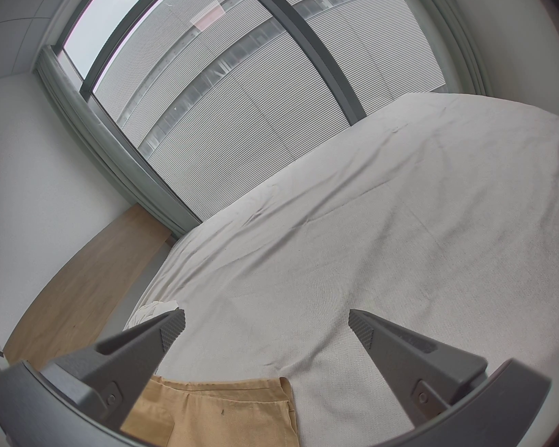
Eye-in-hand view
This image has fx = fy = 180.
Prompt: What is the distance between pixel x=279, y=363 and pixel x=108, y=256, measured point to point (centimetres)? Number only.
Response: 121.8

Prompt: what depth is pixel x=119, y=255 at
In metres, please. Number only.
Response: 0.868

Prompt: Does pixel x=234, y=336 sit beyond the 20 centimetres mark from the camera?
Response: yes

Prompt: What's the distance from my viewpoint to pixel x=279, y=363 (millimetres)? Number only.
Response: 214

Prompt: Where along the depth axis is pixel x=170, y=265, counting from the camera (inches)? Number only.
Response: 36.4

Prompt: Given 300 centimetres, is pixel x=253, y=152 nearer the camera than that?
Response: yes

